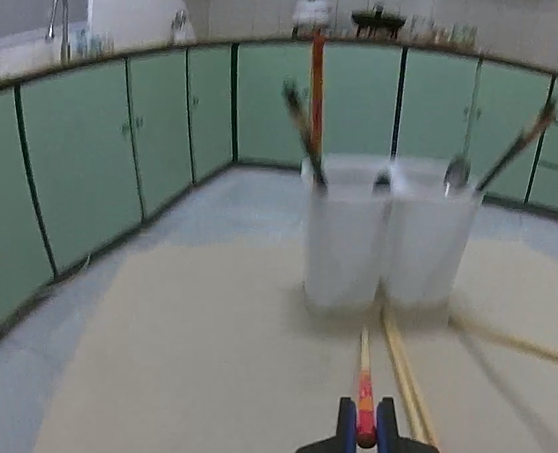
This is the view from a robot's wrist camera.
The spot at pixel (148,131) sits 169.2 centimetres from the camera.
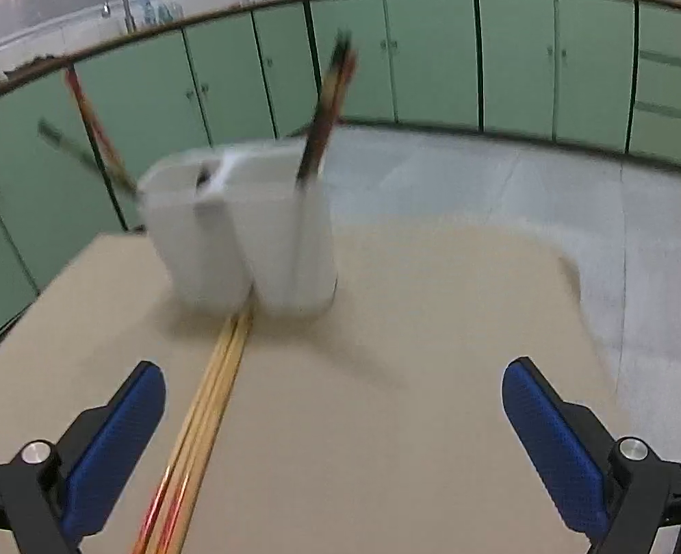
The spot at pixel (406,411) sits 26.3 centimetres from the camera.
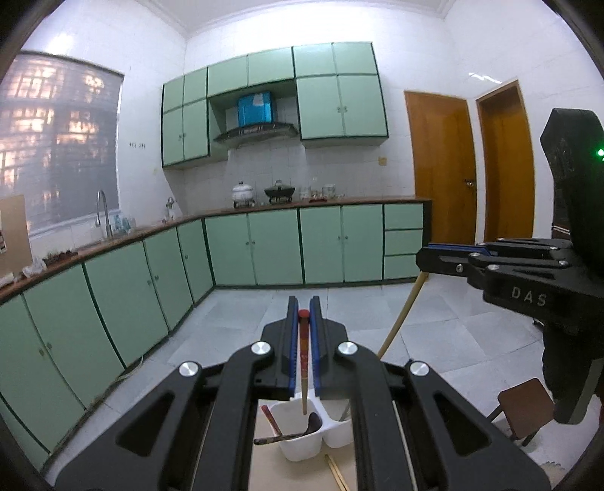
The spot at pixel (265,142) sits 237.5 centimetres from the camera.
